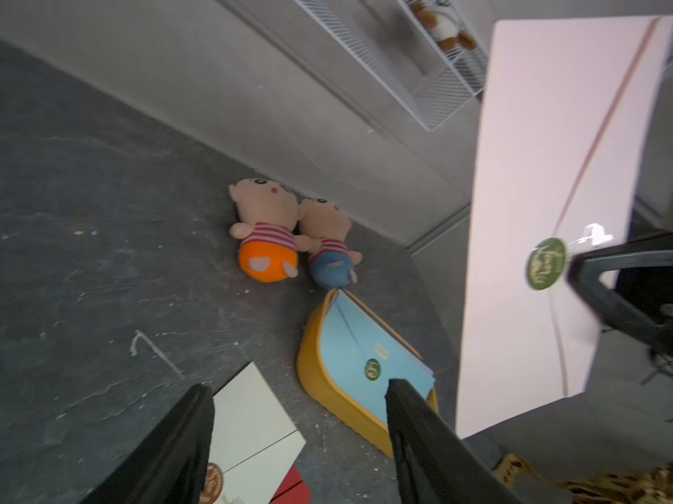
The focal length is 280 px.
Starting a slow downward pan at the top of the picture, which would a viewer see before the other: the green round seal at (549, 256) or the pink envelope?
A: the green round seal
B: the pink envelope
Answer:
B
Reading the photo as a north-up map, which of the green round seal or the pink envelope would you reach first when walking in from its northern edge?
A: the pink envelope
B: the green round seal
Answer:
A
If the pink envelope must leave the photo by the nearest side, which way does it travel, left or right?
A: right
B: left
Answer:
A
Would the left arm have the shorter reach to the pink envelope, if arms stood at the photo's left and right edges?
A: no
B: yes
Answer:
A
